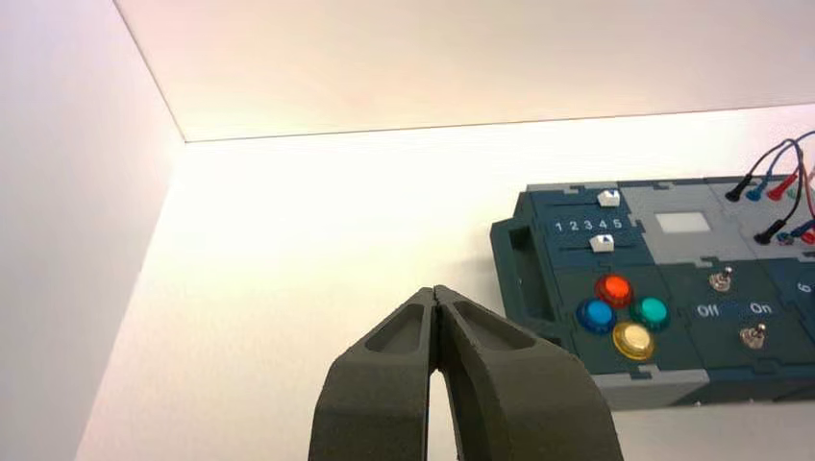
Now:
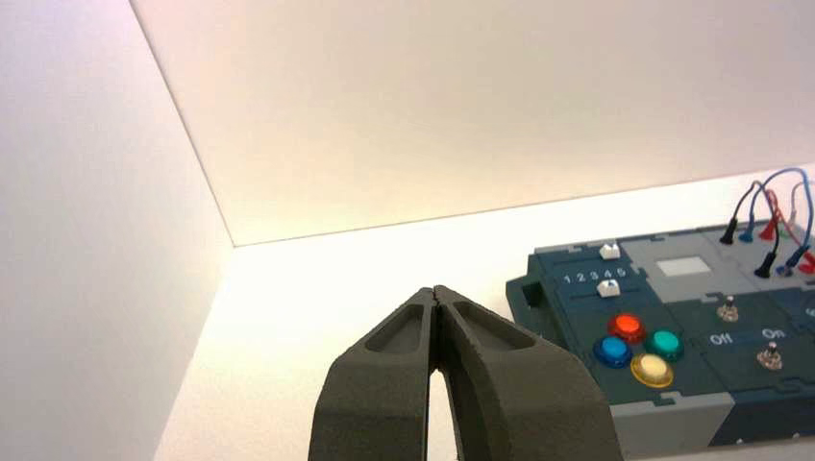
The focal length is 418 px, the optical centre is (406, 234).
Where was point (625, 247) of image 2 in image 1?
[625, 193]
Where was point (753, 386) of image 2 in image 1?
[730, 364]
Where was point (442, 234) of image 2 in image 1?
[424, 149]
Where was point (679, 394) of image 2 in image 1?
[657, 368]
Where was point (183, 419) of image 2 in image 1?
[131, 341]
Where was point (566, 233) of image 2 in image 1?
[559, 159]
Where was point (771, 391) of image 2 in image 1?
[746, 370]
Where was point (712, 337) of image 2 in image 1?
[699, 308]
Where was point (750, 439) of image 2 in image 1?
[706, 401]
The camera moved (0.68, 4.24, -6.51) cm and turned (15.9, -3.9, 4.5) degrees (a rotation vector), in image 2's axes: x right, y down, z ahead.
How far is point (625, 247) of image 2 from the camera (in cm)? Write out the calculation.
Same point in image 1: (625, 193)
Lens distortion: small
With the camera's turn undone = (625, 193) rotated by (-15.9, 3.9, -4.5) degrees = (665, 291)
Parallax in y = 291 - 247 = 44 px
Pixels from centre = 291 - 234 = 57 px
Depth = (focal length * move down - pixels from centre * move ahead) / parallax = (418 * 4.24 - 57 * (-6.51)) / 44 = (1772.32 - (-371.07)) / 44 = 2143.39 / 44 = 48.7 cm
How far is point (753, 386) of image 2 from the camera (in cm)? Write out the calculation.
Same point in image 1: (730, 364)
Lens distortion: small
With the camera's turn undone = (730, 364) rotated by (-15.9, 3.9, -4.5) degrees = (844, 487)
Parallax in y = 487 - 386 = 101 px
Pixels from centre = 487 - 234 = 253 px
Depth = (focal length * move down - pixels from centre * move ahead) / parallax = (418 * 4.24 - 253 * (-6.51)) / 101 = (1772.32 - (-1647.03)) / 101 = 3419.35 / 101 = 33.9 cm
